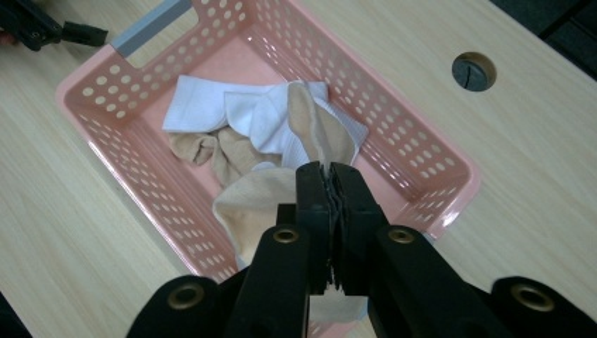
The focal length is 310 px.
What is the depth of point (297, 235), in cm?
7.2
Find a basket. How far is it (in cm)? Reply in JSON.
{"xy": [255, 42], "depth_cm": 34.9}
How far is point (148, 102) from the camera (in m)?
0.33
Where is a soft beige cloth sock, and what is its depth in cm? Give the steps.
Position in the image: (223, 145)
Endpoints: (212, 170), (234, 131)
Size in pixels = √((234 - 212)² + (170 - 131)²) = 45 px
Physical size ≈ 4.4 cm
Distance = focal length × physical size / size in pixels = 310 × 4.4 / 45 = 30.3 cm
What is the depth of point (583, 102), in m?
0.33
